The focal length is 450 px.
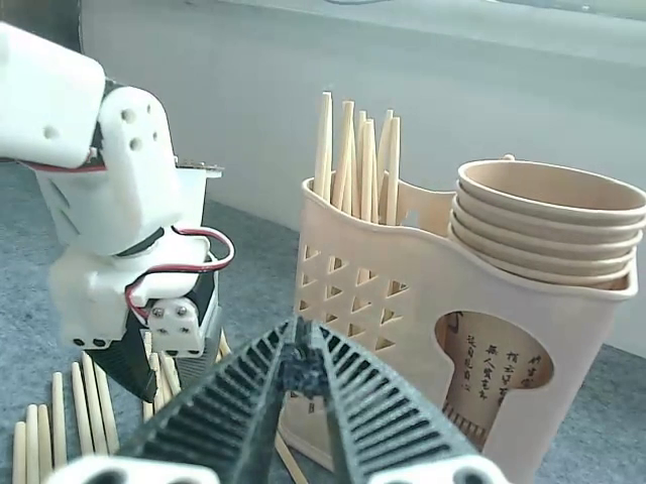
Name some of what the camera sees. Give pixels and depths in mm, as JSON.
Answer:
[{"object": "basket", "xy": [404, 303], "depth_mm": 202}]

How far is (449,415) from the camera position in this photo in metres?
0.221

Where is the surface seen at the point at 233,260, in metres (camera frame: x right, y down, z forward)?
(-0.102, 0.019, 0.465)

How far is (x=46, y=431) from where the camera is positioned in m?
0.252

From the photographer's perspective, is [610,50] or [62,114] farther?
[610,50]

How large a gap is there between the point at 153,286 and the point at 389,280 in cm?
10.0

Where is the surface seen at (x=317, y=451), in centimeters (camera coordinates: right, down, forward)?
(-0.9, 12.0, 26.2)

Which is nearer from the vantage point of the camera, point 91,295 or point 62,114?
point 62,114

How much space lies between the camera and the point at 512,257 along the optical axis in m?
0.173

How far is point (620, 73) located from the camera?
0.367m

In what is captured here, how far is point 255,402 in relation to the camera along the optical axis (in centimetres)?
9.3

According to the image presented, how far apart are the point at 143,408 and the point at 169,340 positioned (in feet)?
0.334

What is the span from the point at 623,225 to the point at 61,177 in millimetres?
206

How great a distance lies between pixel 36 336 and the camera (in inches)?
12.65

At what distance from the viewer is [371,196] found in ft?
0.820

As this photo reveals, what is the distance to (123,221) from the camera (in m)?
0.178

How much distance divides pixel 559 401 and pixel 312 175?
39.0cm

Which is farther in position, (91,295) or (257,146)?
(257,146)
